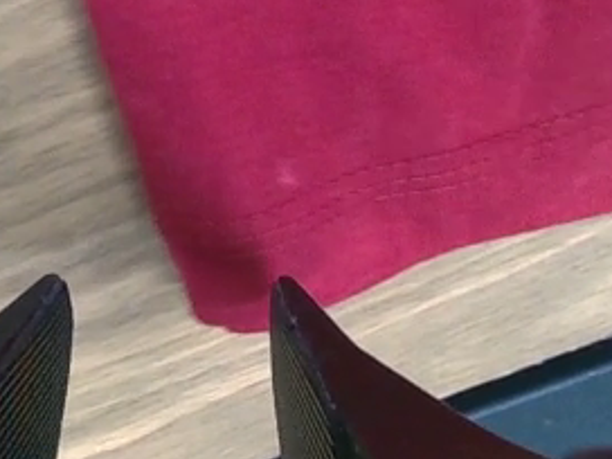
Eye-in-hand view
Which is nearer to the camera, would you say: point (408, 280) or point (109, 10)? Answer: point (109, 10)
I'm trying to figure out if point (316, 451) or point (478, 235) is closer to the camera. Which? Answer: point (316, 451)
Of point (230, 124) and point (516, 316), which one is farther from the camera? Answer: point (516, 316)
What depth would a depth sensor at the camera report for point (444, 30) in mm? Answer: 147
